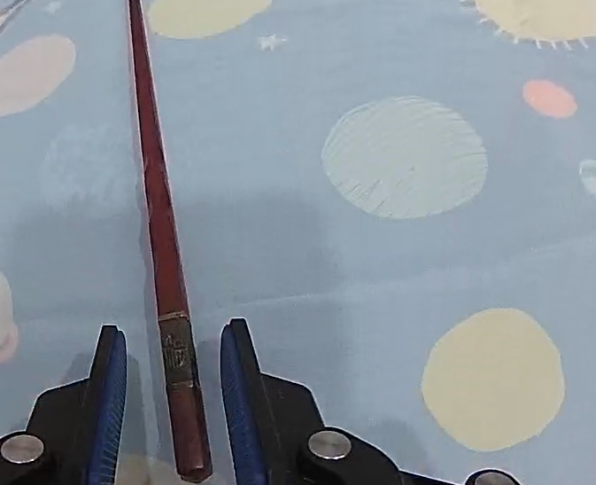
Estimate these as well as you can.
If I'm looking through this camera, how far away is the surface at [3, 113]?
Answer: Looks like 18.4 centimeters.
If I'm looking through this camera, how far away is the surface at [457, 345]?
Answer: Looks like 12.7 centimeters.
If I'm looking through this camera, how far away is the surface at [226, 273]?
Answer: Looks like 14.2 centimeters.
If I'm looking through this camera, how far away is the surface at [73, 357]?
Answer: Looks like 13.0 centimeters.
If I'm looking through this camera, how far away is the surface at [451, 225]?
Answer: Looks like 14.4 centimeters.
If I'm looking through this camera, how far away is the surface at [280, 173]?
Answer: Looks like 15.8 centimeters.
